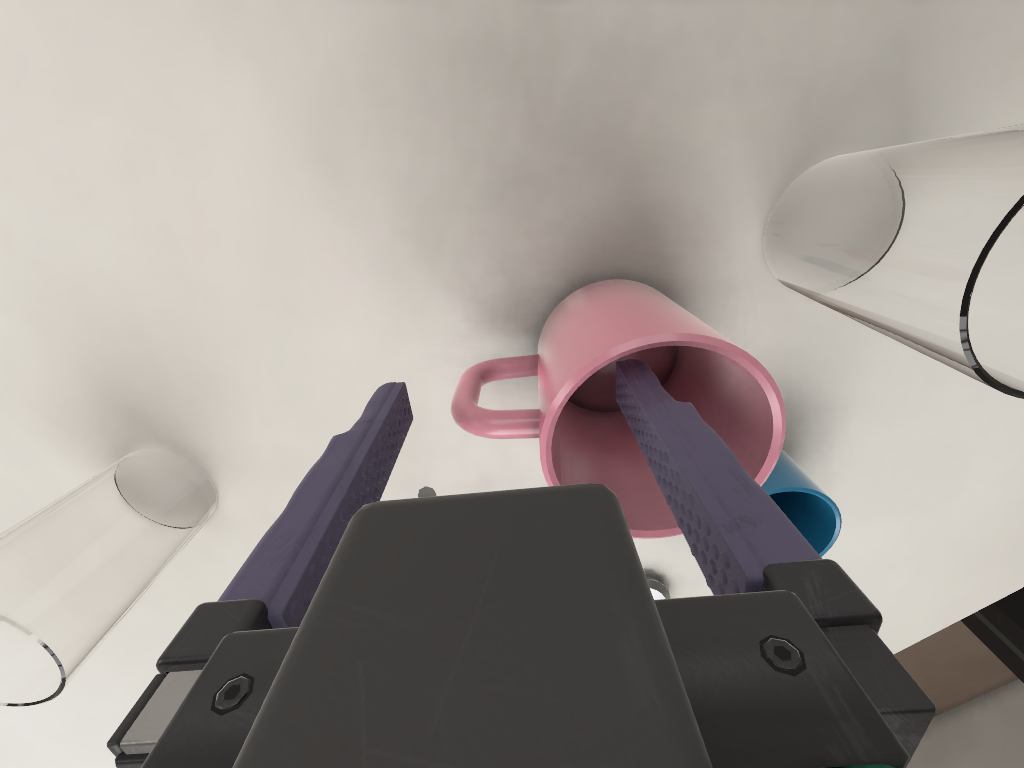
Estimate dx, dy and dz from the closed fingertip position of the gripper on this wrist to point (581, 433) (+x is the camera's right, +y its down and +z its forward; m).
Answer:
(0.035, 0.022, 0.045)

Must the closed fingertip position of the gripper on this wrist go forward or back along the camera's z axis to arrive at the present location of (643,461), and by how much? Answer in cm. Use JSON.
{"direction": "forward", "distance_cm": 3.0}

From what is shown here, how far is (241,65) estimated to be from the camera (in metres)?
0.182

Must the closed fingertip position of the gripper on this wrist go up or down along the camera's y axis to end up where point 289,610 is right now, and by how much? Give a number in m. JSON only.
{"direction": "down", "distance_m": 0.039}

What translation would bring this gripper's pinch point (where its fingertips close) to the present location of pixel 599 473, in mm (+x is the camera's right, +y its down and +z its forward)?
(39, 37, 20)

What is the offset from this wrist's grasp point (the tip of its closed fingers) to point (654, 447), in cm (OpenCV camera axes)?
(4.1, 1.6, -4.7)

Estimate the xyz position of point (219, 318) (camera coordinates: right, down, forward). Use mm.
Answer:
(-157, -35, 230)

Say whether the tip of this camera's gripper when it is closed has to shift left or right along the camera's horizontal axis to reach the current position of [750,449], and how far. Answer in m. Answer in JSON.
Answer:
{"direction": "right", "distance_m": 0.087}

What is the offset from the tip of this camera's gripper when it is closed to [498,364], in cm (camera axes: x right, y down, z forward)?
(-0.6, -1.2, 3.7)

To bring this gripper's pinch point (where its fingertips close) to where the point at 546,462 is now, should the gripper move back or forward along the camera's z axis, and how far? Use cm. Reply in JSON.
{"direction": "back", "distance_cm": 2.1}

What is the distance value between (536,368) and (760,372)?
10.1cm

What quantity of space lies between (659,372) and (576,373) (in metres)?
0.112

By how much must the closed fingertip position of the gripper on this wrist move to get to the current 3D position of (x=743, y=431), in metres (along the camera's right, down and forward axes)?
(0.087, 0.015, -0.007)

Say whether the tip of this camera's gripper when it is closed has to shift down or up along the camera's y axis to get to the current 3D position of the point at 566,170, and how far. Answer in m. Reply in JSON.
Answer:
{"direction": "up", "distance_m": 0.100}

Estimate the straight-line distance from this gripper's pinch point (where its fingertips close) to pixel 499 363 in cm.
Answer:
4.0

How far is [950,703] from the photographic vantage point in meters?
1.525

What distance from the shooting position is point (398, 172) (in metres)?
0.198

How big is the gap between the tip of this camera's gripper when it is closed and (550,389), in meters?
0.023

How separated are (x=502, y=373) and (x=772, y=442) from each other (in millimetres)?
114

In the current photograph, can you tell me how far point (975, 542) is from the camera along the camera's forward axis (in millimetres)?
283
